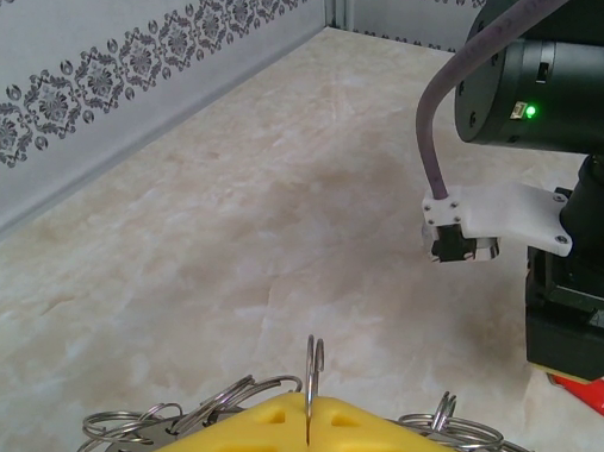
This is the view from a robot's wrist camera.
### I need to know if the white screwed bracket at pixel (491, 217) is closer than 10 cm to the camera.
No

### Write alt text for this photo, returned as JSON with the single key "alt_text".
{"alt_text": "A black robotic part with a cable and a white bracket above a cream marbled surface, with a yellow object and metal rings at the bottom edge."}

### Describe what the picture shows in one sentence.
A cream marbled surface meets pale walls with a dark ornamental border, with black robotic equipment on the right and a yellow piece with metal rings at the bottom.

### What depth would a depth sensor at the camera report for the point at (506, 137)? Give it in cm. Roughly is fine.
19 cm

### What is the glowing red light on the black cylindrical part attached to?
The glowing light is green, not red.

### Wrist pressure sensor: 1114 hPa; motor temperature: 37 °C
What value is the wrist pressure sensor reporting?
The wrist pressure sensor is reporting 1114 hPa.

